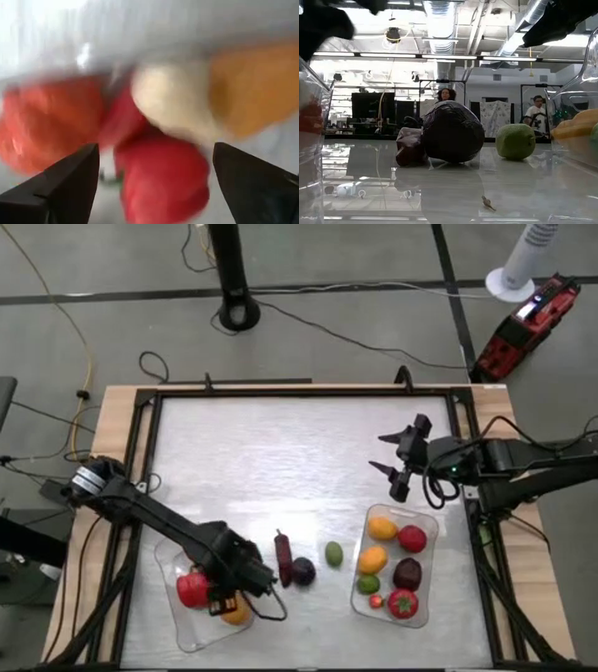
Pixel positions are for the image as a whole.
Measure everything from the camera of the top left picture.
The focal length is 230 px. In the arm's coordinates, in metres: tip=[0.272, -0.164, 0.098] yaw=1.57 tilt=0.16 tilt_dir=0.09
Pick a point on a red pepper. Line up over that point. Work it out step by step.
Red pepper: pixel (161, 186)
Where the gripper would land: (145, 77)
Error right in the image ≈ 0.010 m
Error up in the image ≈ -0.061 m
Image right, in the arm's axes = (cos(yaw), sin(yaw)) = (cos(1.57), sin(1.57)) = (0.001, 1.000)
Image up, in the arm's axes = (-sin(yaw), cos(yaw)) = (-1.000, 0.001)
Move = error right * image right + error up * image up = 0.010 * (0.001, 1.000) + (-0.061) * (-1.000, 0.001) = (0.061, 0.010) m
Goal = tip + move = (0.272, -0.164) + (0.061, 0.010) = (0.333, -0.154) m
Length of the move = sqrt(0.061^2 + 0.010^2) = 0.062 m
Lined up to begin with (within 0.02 m)? 0.062 >= 0.02, so no
